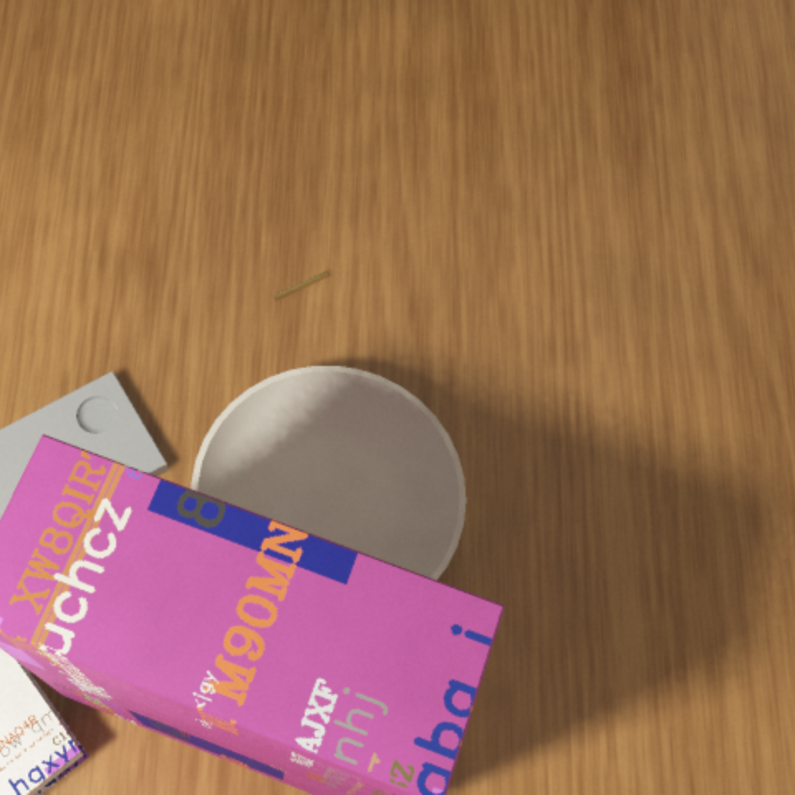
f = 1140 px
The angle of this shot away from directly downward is 23°.
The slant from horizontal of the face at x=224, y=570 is 0°.
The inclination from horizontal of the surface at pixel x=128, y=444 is 0°.
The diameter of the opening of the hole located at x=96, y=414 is 2.0 centimetres.
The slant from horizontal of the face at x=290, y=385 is 56°.
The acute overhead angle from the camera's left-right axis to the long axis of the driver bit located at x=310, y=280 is 30°.
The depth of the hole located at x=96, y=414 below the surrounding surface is 0.4 centimetres.
